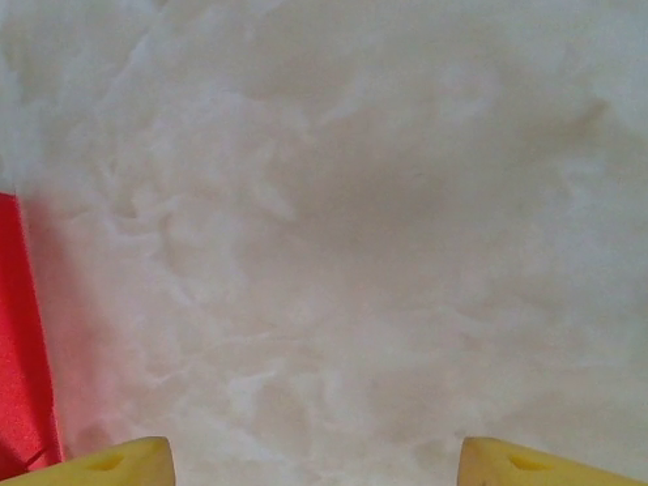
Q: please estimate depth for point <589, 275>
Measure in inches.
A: 4.7 inches
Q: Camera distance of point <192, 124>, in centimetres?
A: 17.7 centimetres
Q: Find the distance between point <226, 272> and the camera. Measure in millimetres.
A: 171 millimetres
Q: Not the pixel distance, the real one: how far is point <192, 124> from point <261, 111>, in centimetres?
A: 2.9 centimetres
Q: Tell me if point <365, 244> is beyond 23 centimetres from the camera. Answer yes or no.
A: no
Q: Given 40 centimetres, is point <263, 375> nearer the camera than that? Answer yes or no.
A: yes
